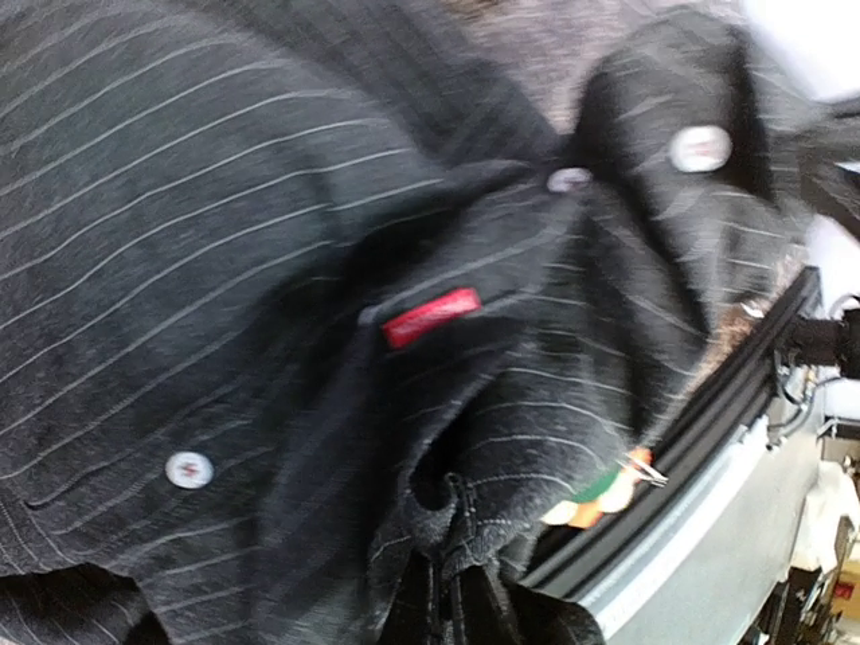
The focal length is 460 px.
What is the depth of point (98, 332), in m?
0.100
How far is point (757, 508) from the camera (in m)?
0.434
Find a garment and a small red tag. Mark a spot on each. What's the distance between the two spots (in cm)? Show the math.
Garment: pixel (203, 203), depth ≈ 11.4 cm
Small red tag: pixel (430, 317), depth ≈ 12.5 cm
Gap across the image ≈ 7.0 cm
Depth gap = 12.5 − 11.4 = 1.1 cm
Straight-line distance = √(gap across the image² + depth gap²) = √(7.0² + 1.1²) = 7.1 cm
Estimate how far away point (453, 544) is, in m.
0.086
